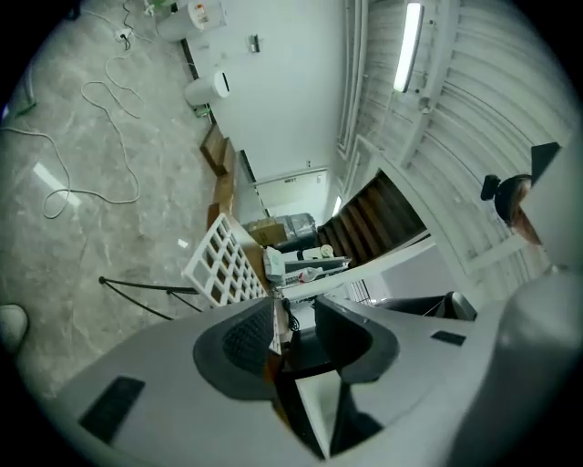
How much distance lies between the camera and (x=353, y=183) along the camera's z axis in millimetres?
3122

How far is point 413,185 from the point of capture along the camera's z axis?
1.534 metres

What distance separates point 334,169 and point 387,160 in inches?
77.03

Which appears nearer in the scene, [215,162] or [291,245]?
[215,162]

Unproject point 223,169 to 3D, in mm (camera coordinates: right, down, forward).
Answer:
(-1050, -954, 1838)

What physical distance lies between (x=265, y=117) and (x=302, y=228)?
2.224 metres

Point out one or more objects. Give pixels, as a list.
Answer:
- shelf [221,263]

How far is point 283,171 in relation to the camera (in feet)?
11.036

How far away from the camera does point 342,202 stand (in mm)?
3947

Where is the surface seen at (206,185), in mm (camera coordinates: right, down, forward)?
(-1113, -601, 1540)

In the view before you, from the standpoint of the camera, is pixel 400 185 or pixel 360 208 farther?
pixel 360 208

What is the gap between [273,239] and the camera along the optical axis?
206.7 centimetres

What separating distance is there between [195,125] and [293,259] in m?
2.408

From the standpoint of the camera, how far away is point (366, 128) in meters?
2.181

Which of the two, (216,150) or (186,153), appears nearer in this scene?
(186,153)

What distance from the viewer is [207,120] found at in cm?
169.0

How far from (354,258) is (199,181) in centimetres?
297.9

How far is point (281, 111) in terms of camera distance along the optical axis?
2.075m
